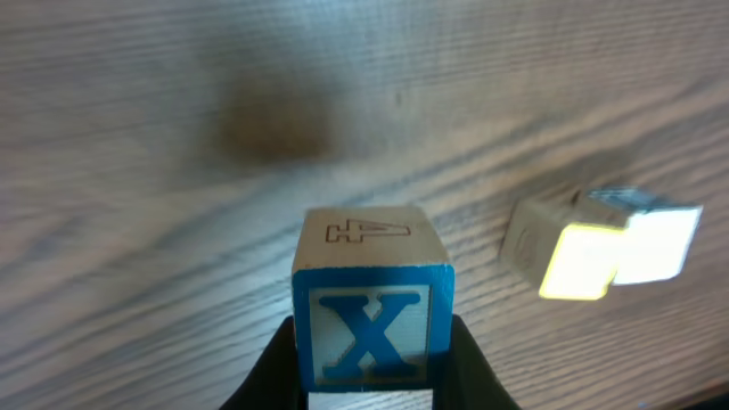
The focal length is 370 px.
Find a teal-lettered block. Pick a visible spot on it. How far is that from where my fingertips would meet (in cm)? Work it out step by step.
Where the fingertips would meet: pixel (362, 337), depth ≈ 9.5 cm
Teal-lettered block: pixel (373, 271), depth ≈ 6.8 cm
Forward = object depth - fingertip depth = 6.8 - 9.5 = -2.7 cm
Right of the fingertips ≈ 0.2 cm
Down from the fingertips ≈ -2.2 cm
Total distance = √(forward² + right² + down²) = √((-2.7)² + 0.2² + (-2.2)²) = 3.5 cm
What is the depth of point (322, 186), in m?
0.142
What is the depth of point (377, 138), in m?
0.140
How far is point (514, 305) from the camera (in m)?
0.180
